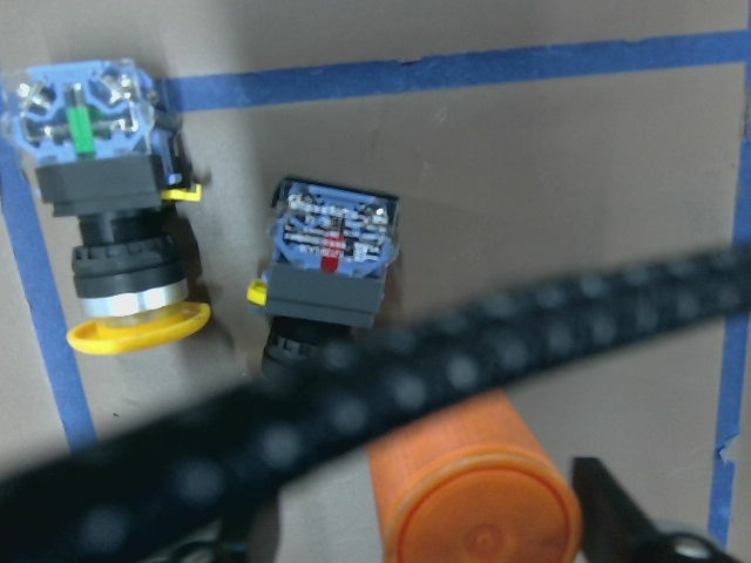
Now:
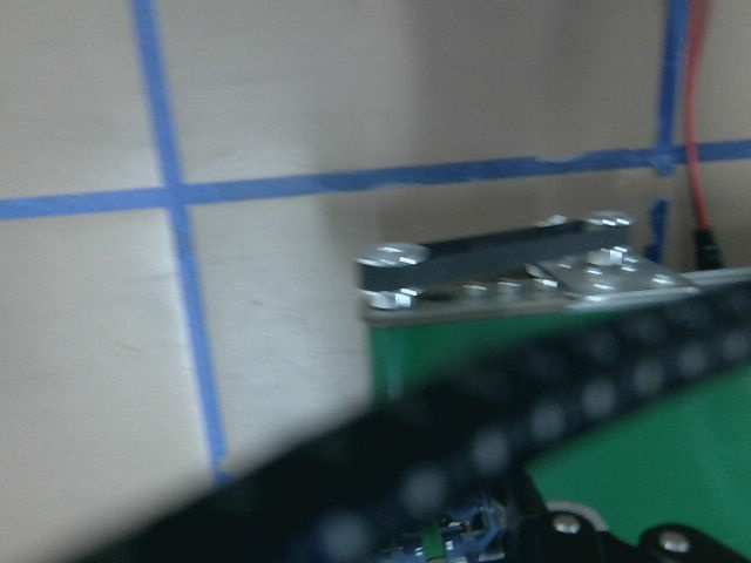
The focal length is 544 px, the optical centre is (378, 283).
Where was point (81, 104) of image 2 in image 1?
out of view
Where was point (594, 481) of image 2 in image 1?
out of view
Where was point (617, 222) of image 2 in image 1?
out of view
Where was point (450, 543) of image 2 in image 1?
on the gripper
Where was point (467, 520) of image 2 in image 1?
on the gripper
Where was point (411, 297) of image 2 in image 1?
out of view
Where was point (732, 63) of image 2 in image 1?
out of view
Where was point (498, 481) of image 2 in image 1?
moved
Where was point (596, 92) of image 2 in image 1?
out of view
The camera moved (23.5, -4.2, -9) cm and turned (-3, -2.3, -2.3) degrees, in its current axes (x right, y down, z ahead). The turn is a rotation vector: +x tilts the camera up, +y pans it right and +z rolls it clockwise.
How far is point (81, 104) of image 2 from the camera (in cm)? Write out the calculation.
In image 1: out of view, so can't triangulate
Depth: about 24.5 cm
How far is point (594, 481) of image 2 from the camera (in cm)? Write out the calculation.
In image 1: out of view, so can't triangulate
Depth: about 22.6 cm
